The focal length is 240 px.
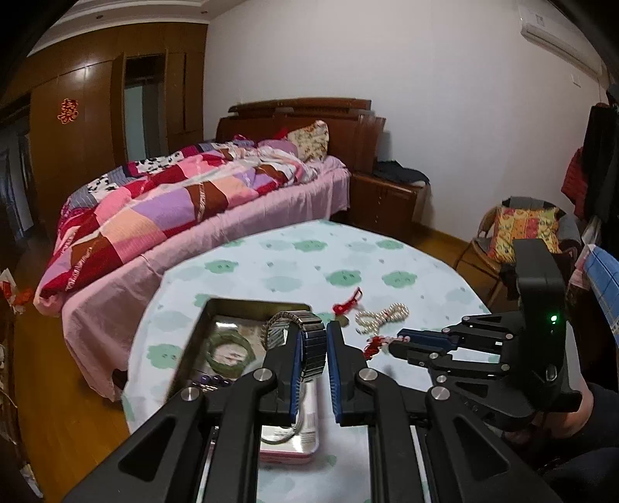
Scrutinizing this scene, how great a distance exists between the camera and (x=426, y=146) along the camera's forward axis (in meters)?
1.57

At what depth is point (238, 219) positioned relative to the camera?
1.02 meters

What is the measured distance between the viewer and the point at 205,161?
4.011 feet

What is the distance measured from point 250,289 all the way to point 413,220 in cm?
150.8

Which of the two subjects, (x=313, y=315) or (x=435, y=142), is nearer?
(x=313, y=315)

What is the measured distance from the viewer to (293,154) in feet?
5.18

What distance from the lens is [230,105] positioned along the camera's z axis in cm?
244.5

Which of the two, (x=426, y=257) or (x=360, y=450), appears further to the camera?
(x=426, y=257)

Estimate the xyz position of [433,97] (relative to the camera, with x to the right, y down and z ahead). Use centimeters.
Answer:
(94.0, -131.0, 131.9)

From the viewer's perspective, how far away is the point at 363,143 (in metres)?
1.64

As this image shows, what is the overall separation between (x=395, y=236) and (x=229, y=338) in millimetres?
1612

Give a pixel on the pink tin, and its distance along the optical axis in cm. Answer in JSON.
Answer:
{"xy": [255, 303], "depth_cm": 31.6}

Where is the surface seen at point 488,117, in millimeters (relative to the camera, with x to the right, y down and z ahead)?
(1328, -1131, 1152)

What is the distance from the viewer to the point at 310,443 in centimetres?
19.1

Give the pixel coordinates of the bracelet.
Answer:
(377,344)

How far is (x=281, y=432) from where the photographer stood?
0.20 metres

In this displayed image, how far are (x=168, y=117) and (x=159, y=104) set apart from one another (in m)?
0.27

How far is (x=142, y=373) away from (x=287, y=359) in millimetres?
274

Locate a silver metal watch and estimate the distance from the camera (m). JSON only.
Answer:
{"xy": [311, 348], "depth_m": 0.109}

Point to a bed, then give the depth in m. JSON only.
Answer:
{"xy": [193, 216], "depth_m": 0.885}

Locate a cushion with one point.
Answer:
(522,228)

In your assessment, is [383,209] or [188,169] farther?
[383,209]
